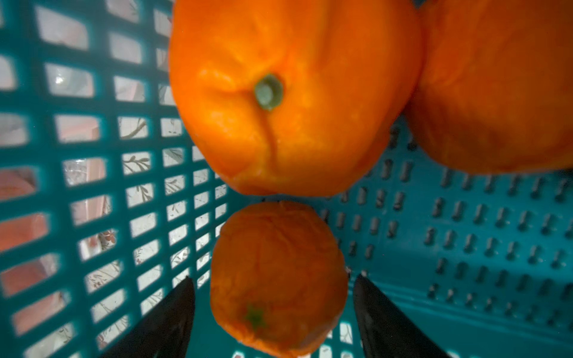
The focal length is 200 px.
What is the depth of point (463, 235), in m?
0.10
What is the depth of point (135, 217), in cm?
7.5
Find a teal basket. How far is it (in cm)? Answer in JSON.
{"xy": [122, 208], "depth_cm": 7.0}
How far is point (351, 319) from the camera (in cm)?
12.7
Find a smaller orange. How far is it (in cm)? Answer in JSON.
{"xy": [279, 279], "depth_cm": 7.9}
